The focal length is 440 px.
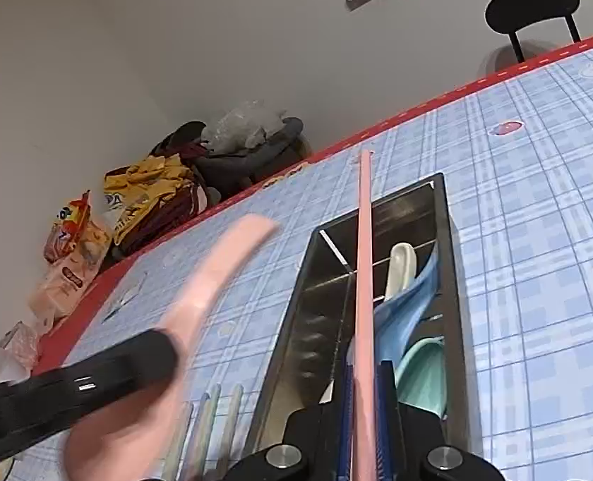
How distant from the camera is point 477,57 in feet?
3.52

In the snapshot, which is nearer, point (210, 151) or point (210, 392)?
point (210, 392)

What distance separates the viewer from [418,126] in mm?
465

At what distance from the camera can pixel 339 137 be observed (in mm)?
1339

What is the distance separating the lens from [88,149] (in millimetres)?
1159

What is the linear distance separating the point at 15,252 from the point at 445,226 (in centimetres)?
101.7

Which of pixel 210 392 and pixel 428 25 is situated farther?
pixel 428 25

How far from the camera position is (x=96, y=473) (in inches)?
4.89

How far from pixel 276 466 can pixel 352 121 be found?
1301 mm

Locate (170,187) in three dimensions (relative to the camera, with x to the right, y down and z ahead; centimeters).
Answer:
(-31.3, -13.2, 104.1)

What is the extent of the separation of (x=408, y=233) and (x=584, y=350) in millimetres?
145

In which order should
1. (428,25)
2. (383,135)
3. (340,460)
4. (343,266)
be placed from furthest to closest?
(428,25) > (383,135) > (343,266) > (340,460)

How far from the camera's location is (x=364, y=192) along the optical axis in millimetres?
193

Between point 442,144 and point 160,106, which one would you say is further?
point 160,106

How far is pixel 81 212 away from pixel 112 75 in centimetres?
62.9

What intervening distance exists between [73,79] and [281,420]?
133.5 cm

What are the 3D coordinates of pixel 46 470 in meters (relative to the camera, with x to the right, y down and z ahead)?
(-0.273, 0.231, 0.355)

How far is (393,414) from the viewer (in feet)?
0.30

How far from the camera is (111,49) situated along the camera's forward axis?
1.32m

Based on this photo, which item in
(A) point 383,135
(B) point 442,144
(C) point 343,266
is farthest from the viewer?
(A) point 383,135

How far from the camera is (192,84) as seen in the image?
1371 millimetres

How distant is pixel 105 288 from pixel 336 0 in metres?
0.96

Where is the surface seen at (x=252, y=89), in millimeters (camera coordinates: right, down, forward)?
(-150, -479, 1330)
